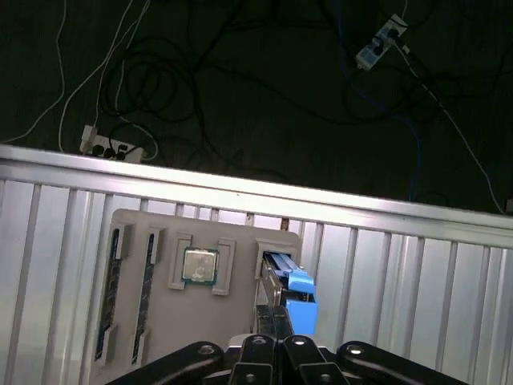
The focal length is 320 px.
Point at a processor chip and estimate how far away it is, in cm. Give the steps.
Pixel: (200, 261)
Endpoints: (198, 282), (202, 249)
Apparent size = sqrt((202 - 198)^2 + (282 - 249)^2) = 33 px
Real size: about 3.6 cm
Distance from the camera = focal length * real size / apparent size = 320 * 3.6 / 33 = 34.9 cm
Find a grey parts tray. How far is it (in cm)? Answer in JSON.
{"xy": [180, 282], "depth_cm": 33.7}
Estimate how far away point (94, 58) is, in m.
1.185
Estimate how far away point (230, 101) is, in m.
1.189
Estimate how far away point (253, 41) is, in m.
1.192
